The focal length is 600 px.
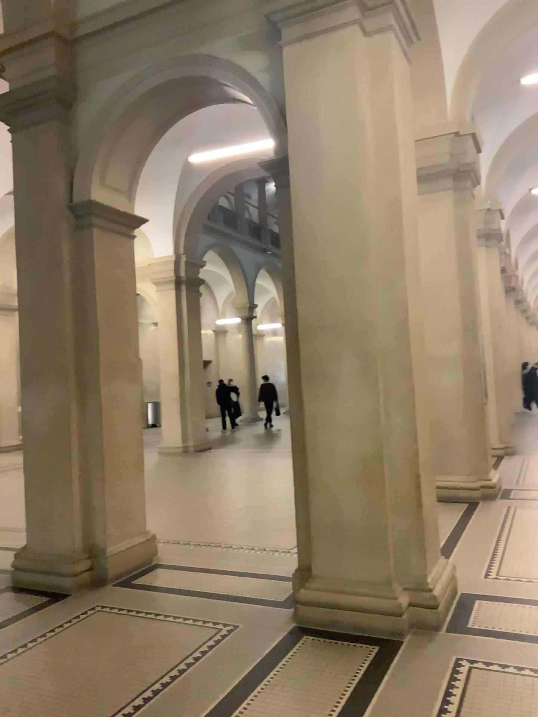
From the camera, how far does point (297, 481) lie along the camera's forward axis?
4.02 m

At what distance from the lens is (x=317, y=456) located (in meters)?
3.99

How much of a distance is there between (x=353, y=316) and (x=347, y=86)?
1.55 meters

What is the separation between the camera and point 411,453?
12.9 ft

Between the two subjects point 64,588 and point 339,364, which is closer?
point 339,364

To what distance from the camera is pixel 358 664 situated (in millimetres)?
3328

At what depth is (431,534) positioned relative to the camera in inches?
156

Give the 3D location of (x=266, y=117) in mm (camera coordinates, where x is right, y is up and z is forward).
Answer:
(-12, 1709, 4383)

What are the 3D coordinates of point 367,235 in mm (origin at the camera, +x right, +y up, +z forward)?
(648, 753, 3900)

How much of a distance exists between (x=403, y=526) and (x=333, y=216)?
82.4 inches

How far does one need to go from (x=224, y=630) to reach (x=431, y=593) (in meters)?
1.37

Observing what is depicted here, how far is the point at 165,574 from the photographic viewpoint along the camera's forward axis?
4.87 meters

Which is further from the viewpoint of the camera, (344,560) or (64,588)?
(64,588)

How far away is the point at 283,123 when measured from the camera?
428cm

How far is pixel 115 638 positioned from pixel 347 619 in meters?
1.47

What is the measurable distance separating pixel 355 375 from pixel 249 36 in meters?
2.68

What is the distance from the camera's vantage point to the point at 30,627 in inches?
156

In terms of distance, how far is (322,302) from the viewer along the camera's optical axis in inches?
158

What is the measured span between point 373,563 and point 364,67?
10.8 feet

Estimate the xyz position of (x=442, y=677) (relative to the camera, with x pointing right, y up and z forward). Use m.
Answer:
(0.91, -1.70, 3.10)

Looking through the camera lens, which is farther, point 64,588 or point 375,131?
point 64,588
